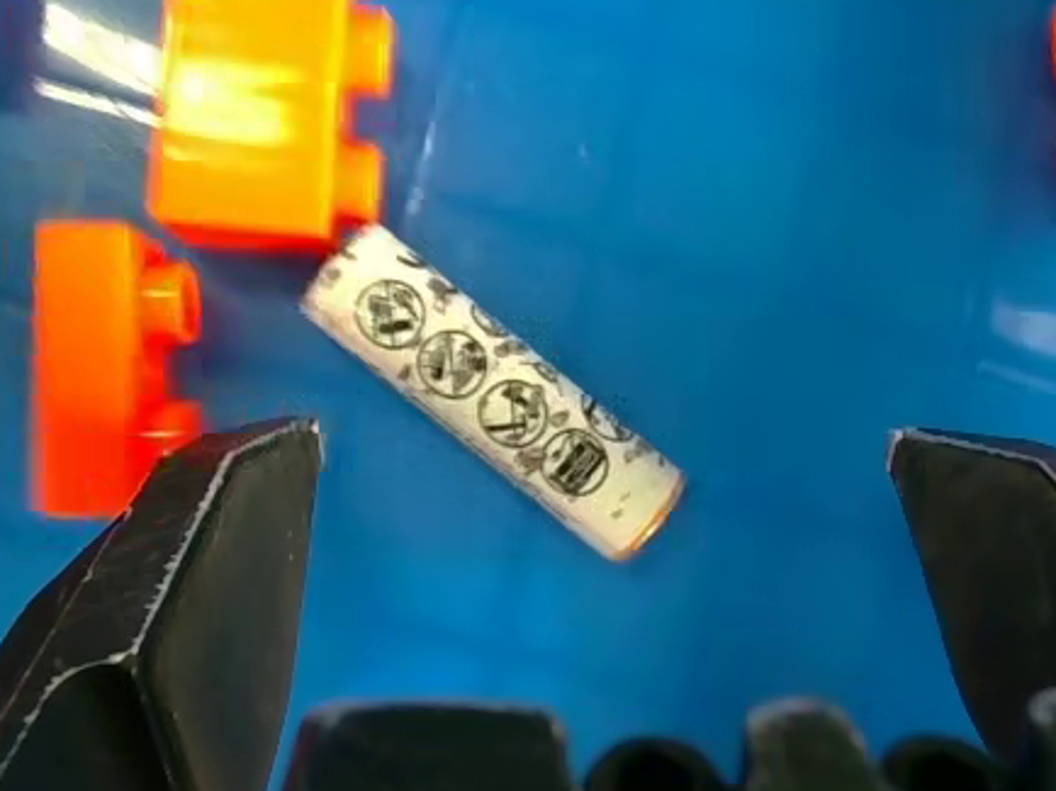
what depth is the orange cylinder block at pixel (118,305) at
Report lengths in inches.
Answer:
Somewhere near 3.9 in.
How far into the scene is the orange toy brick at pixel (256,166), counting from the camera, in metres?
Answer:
0.103 m, roughly.
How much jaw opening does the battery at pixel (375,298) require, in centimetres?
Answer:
Maybe 1.4 cm.
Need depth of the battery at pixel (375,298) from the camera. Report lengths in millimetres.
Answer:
Its depth is about 111 mm.
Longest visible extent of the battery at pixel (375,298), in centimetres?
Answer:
5.0 cm, roughly.
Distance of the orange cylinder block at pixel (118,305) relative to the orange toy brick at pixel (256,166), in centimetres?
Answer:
I'd say 2.1 cm.
